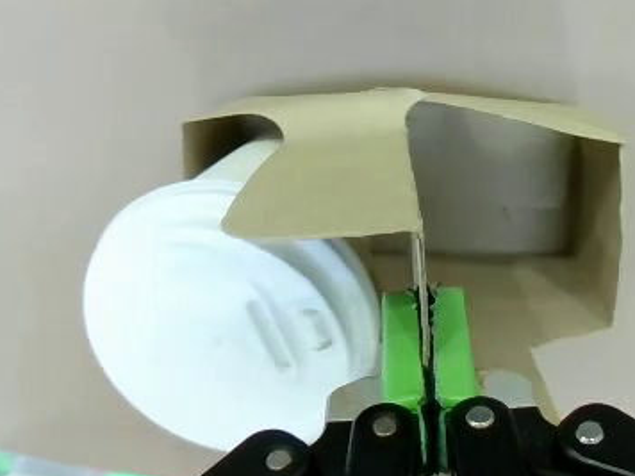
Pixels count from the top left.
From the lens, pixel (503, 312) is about 0.29 m away.
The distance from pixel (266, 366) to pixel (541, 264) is 0.19 m.
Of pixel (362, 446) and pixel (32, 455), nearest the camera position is pixel (362, 446).
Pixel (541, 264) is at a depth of 0.33 m.
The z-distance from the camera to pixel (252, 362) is 0.19 m.
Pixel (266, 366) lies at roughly 0.19 m from the camera.
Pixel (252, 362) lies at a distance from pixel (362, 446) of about 0.10 m.
